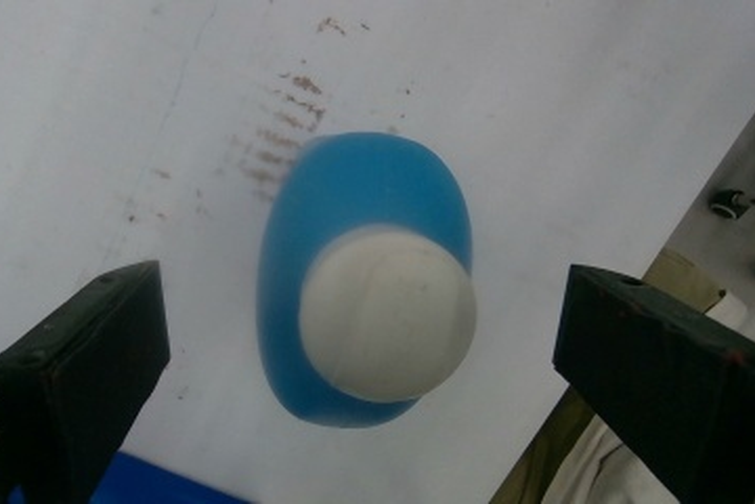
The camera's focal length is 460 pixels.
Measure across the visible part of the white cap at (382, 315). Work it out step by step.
Real size: about 3.1 cm
Edges: (300, 315), (475, 315)
Size in pixels = 475 - 300 = 175 px
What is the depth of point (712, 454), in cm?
6.2
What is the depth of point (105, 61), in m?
0.245
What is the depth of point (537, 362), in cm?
29.6
